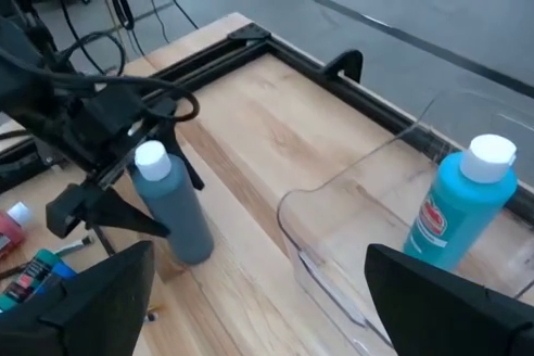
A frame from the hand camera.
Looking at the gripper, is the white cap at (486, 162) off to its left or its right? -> right
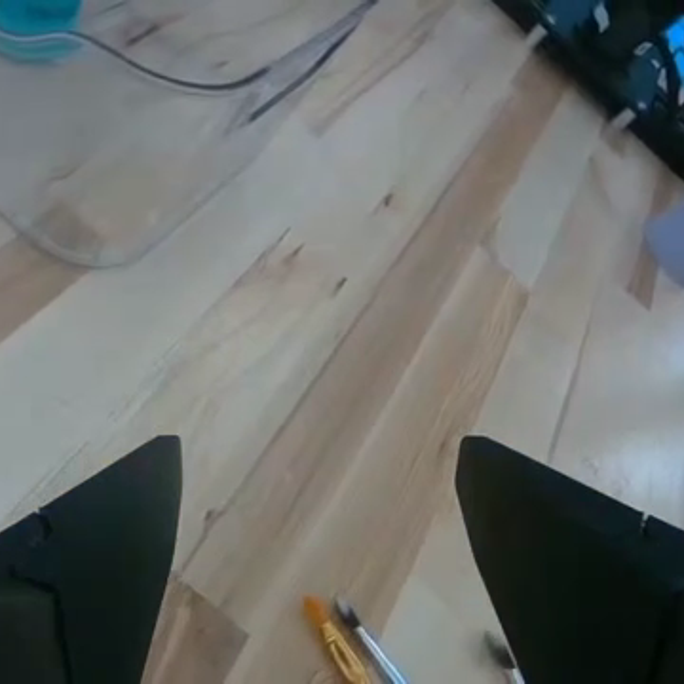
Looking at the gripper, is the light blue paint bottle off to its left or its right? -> left
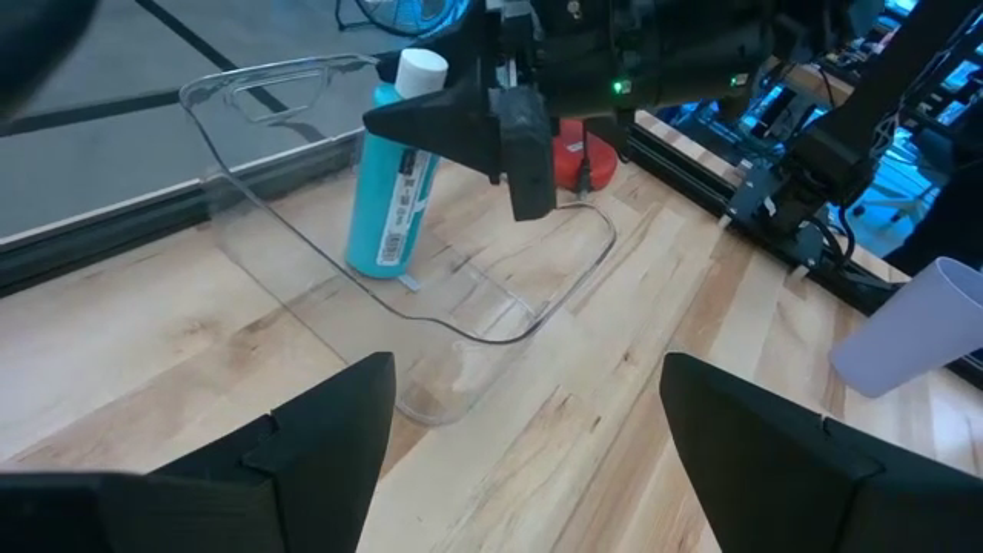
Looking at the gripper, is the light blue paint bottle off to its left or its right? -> left
